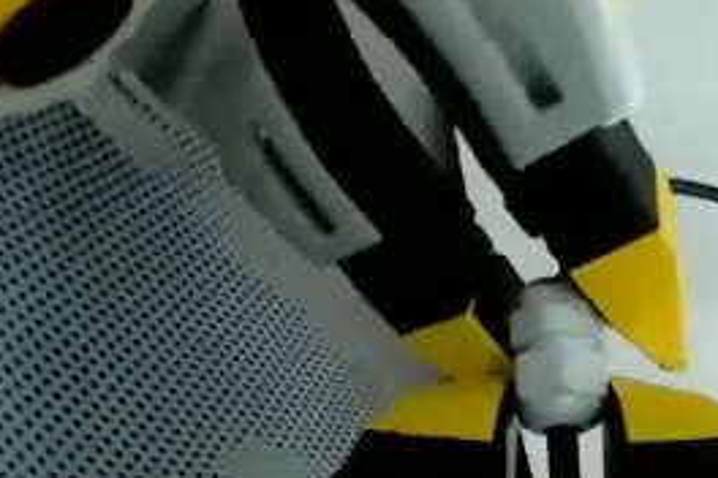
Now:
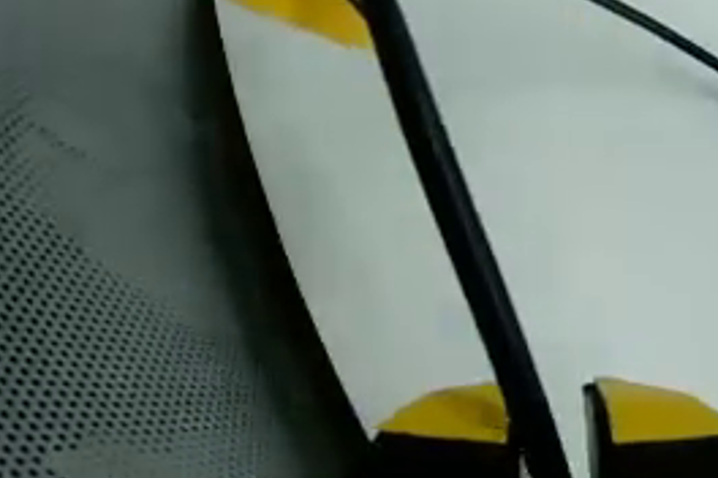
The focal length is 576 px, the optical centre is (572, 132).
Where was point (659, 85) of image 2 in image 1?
out of view
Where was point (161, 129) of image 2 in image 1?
hidden
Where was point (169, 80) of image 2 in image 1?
hidden
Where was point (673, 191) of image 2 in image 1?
out of view
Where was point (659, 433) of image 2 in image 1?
on the gripper
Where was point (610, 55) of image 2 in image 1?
out of view
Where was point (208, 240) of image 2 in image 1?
hidden
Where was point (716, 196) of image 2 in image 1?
out of view
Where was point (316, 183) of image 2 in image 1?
hidden
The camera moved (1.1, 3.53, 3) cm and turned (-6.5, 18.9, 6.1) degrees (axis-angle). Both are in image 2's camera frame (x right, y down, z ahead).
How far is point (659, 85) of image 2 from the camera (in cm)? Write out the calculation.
Match in image 1: out of view, so can't triangulate
Depth by eye ≈ 29.5 cm
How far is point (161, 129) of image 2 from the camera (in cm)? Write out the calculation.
Match in image 1: hidden, so can't triangulate
Depth by eye ≈ 21.8 cm
